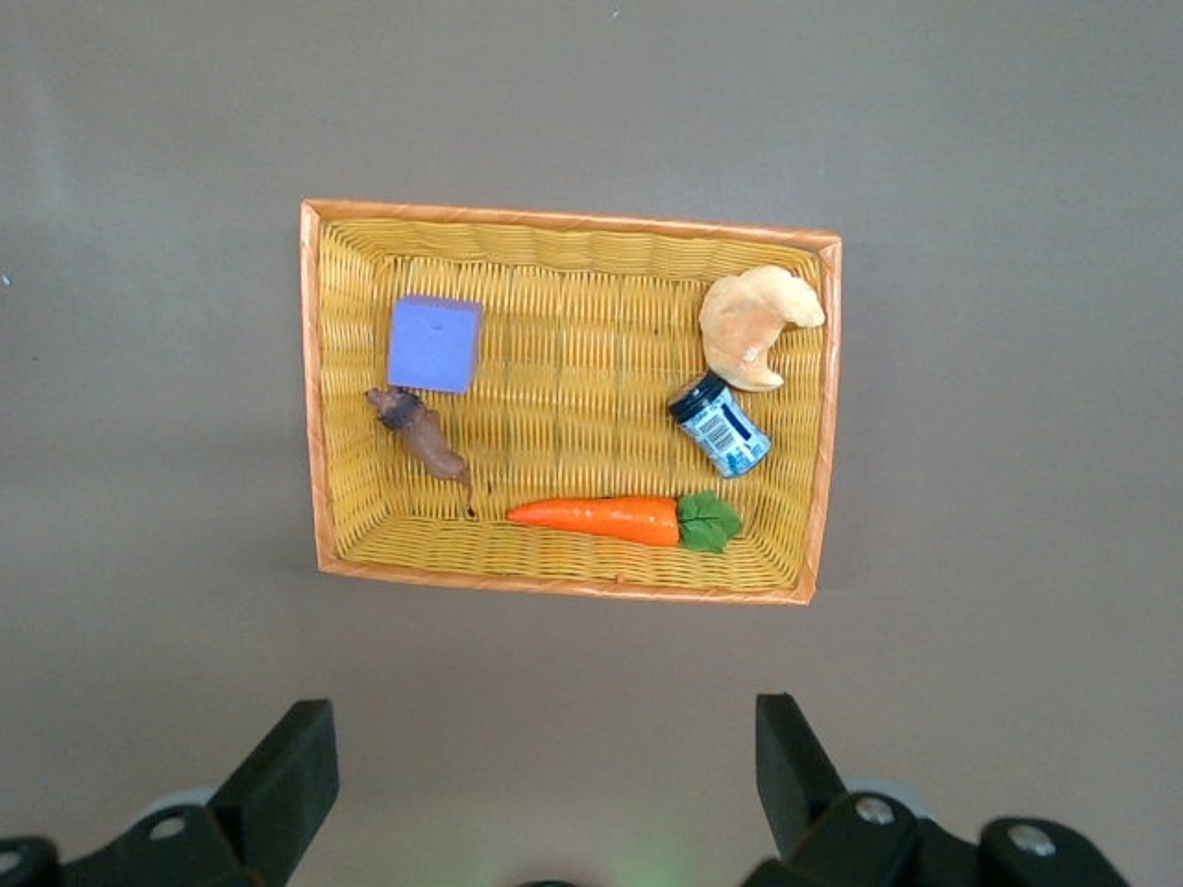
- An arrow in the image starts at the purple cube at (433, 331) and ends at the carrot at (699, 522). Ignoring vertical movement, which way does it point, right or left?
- Right
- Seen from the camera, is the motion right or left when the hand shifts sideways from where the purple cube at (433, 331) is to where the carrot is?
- Right
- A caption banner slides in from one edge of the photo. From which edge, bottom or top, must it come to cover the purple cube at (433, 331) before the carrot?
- Top
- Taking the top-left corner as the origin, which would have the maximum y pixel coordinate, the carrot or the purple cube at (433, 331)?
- The carrot
